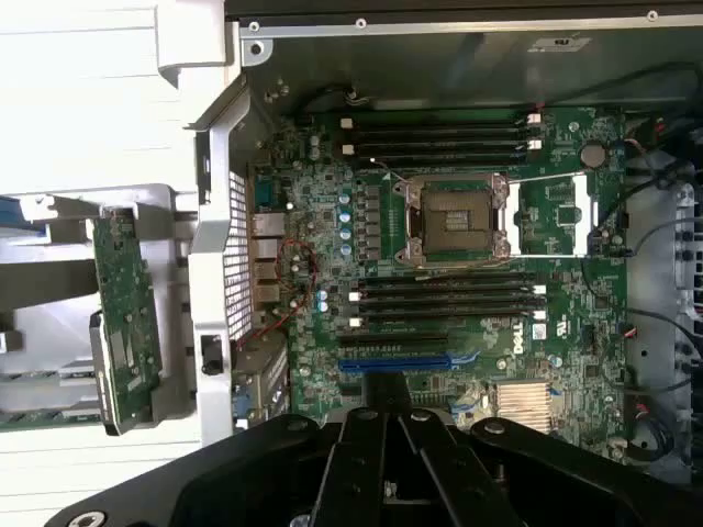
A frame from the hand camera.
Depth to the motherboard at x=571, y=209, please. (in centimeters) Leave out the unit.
35.7
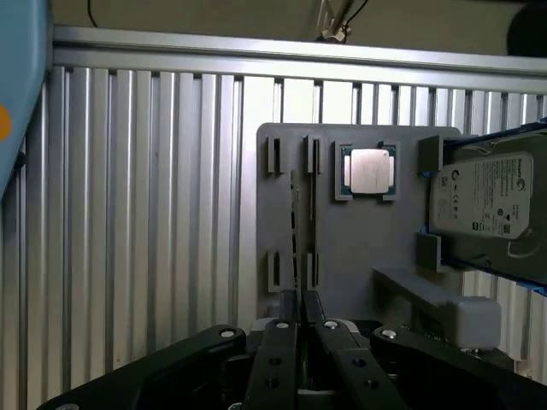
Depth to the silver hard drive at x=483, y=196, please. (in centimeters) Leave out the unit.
26.0
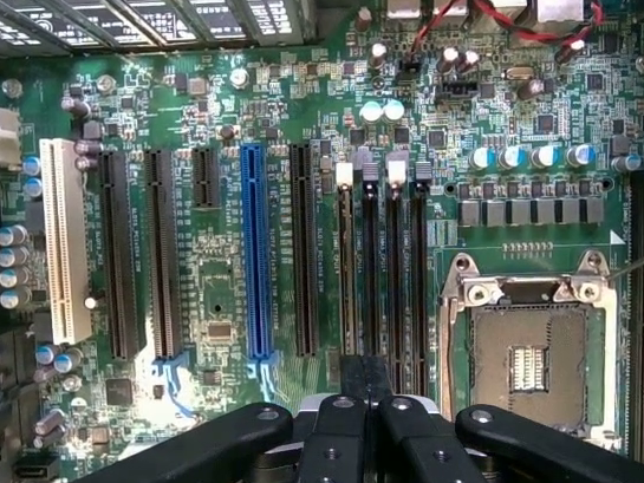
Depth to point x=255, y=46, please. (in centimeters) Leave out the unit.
20.0
